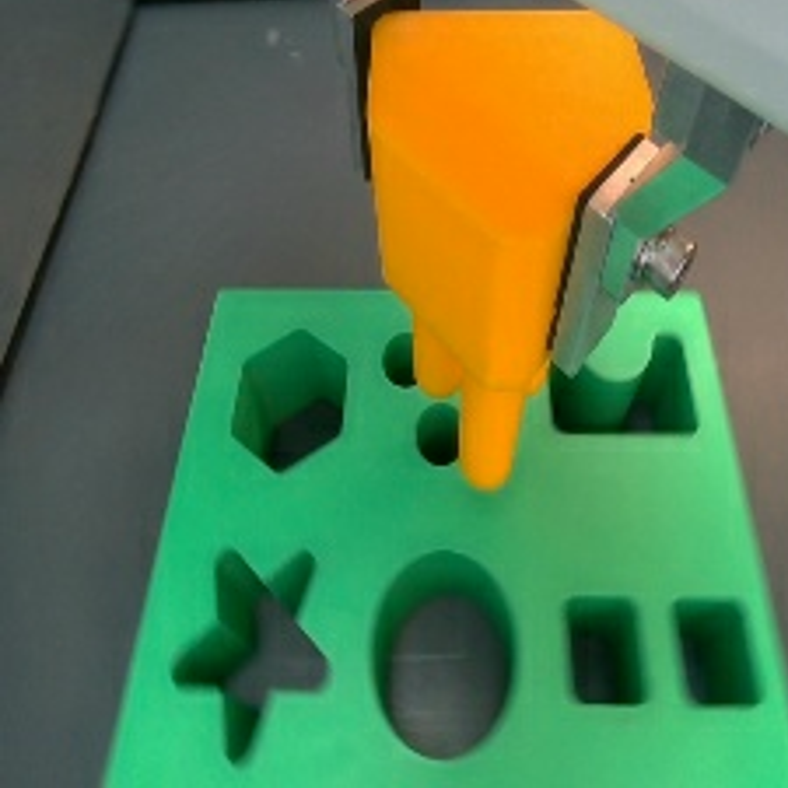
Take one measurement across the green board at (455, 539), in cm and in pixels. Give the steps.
Actual size ≈ 22.6 cm
Edge pixels: (162, 539), (751, 539)
Apparent size = 751 − 162 = 589 px
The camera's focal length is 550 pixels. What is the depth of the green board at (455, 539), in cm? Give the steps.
Depth = focal length × actual size ÷ apparent size = 550 × 22.6 ÷ 589 = 21.1 cm
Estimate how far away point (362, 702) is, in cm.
18.7
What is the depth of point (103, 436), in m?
0.286
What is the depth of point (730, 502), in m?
0.213
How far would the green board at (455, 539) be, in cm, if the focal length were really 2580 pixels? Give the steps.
Depth = focal length × actual size ÷ apparent size = 2580 × 22.6 ÷ 589 = 99.0 cm
